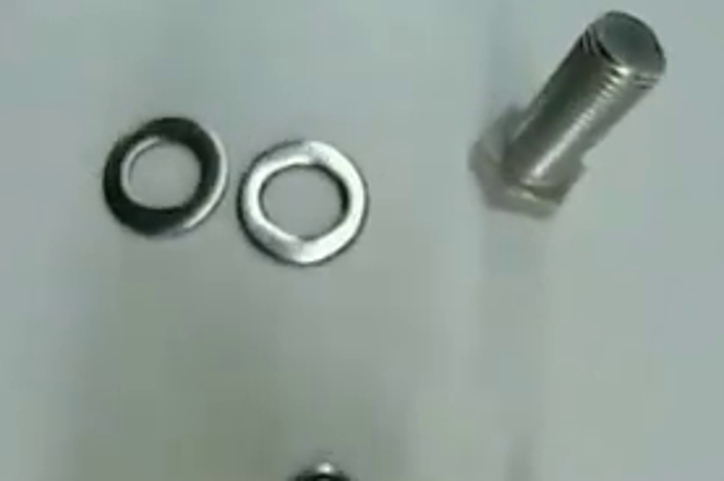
The small washer at (301,155) lies at roughly fifteen centimetres from the camera.
The width of the small washer at (301,155) is three centimetres.
